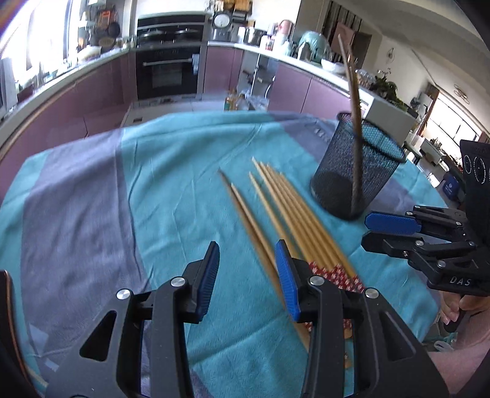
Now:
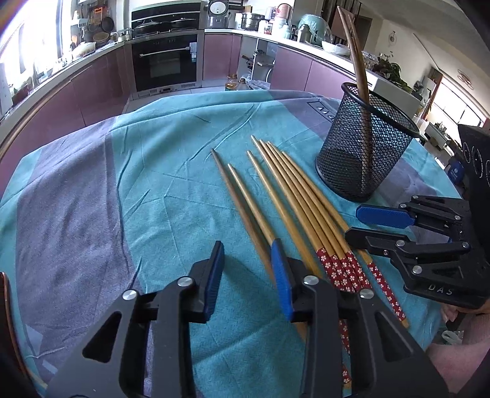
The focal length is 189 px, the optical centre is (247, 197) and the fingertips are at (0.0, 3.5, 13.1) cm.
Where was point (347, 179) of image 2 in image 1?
[339, 200]
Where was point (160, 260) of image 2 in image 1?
[170, 268]
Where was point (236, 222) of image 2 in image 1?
[239, 236]
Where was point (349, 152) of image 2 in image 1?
[341, 174]
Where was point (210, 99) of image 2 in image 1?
[215, 119]
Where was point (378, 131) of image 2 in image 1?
[367, 158]
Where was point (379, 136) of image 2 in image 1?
[368, 162]
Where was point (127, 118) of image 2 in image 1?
[135, 132]
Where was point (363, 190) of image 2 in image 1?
[353, 210]
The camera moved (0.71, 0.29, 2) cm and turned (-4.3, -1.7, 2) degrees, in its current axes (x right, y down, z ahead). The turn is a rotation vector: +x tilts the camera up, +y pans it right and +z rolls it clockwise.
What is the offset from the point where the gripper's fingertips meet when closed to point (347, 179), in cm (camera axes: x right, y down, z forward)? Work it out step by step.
Same point in image 1: (339, 200)
Lens distortion: too large to triangulate
Depth by eye ≈ 16.5 cm
Right of the camera ≈ 9.8 cm
Down from the camera ≈ -1.7 cm
From the fingertips = (right, down, depth) - fingertips = (9.8, -1.7, 16.5) - (0.0, 3.5, 13.1) = (9.8, -5.2, 3.4) cm
Between the fingers? no
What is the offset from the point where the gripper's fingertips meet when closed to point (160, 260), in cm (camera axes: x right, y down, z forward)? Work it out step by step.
Same point in image 1: (170, 268)
Lens distortion: too large to triangulate
Depth by eye ≈ 11.7 cm
Right of the camera ≈ -6.1 cm
Down from the camera ≈ 4.4 cm
From the fingertips = (right, down, depth) - fingertips = (-6.1, 4.4, 11.7) - (0.0, 3.5, 13.1) = (-6.1, 0.9, -1.4) cm
Between the fingers? no
